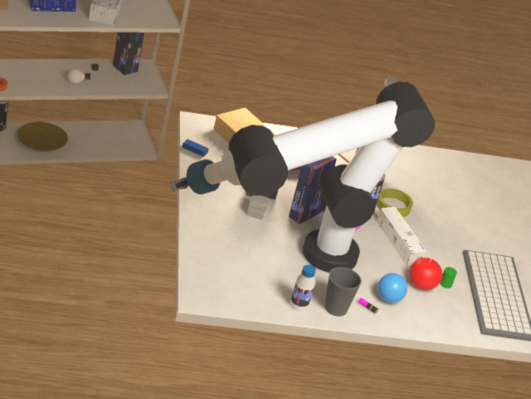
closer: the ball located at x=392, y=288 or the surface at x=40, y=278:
the ball located at x=392, y=288
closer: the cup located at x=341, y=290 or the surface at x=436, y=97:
the cup located at x=341, y=290
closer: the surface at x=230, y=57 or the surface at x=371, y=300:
the surface at x=371, y=300
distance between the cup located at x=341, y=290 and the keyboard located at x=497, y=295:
0.44 m
